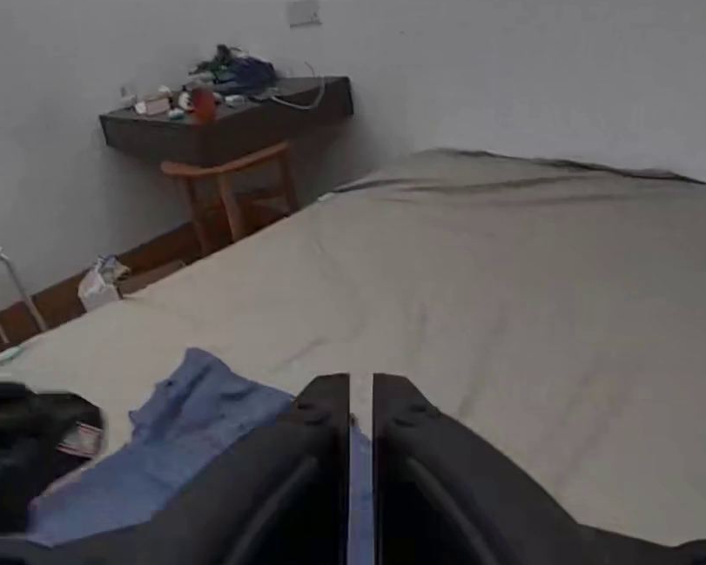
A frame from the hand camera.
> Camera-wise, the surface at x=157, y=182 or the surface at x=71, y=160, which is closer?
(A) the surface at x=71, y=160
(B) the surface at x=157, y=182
A
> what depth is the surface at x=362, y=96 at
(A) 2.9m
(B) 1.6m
B
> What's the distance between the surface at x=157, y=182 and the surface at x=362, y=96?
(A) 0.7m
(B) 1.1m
B
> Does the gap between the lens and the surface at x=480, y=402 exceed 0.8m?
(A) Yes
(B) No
B
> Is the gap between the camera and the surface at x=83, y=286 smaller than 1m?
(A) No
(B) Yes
A
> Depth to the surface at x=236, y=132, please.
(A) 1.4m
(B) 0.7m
A
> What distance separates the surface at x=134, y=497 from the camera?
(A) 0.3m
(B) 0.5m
B
